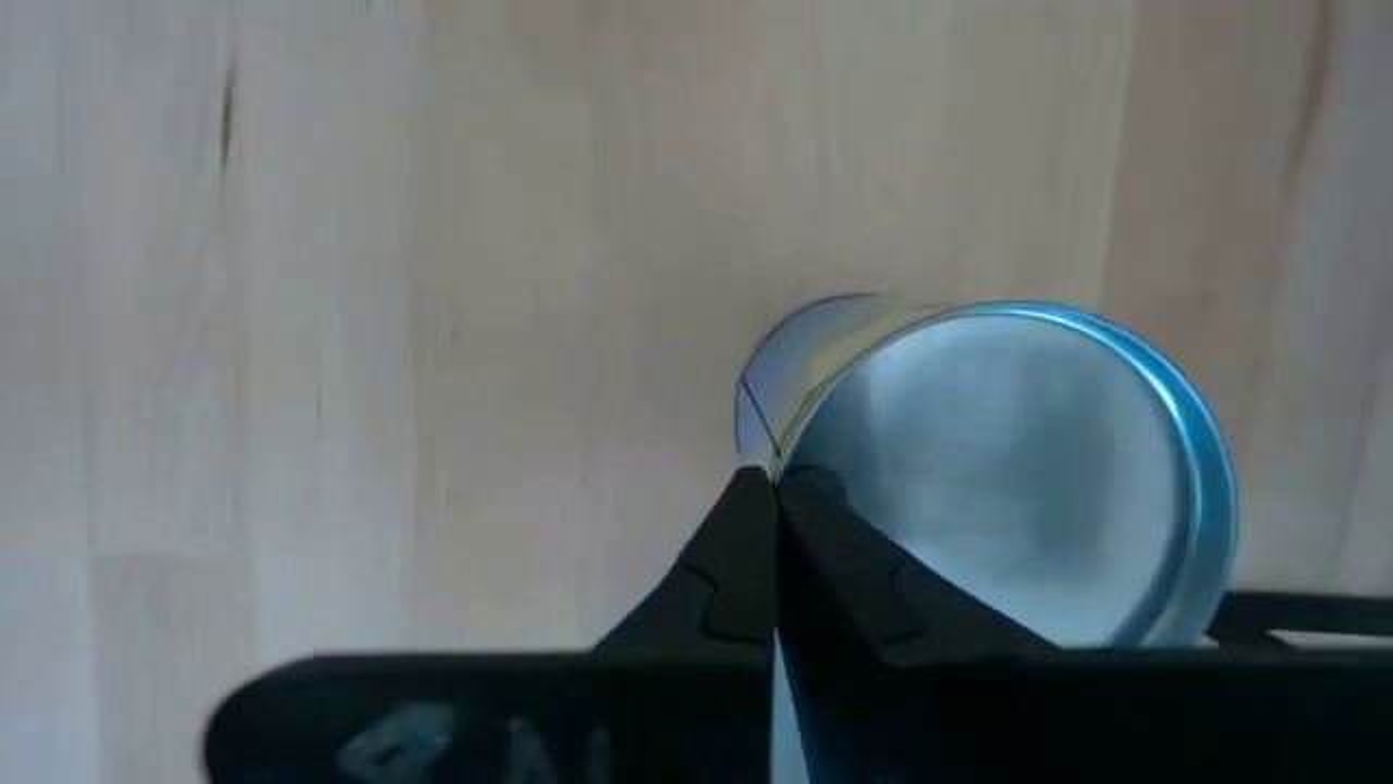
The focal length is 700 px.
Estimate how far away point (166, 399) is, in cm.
19.5
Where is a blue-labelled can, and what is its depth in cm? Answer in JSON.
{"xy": [1013, 432], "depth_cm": 12.1}
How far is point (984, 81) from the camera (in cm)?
18.3
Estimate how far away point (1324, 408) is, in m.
0.194
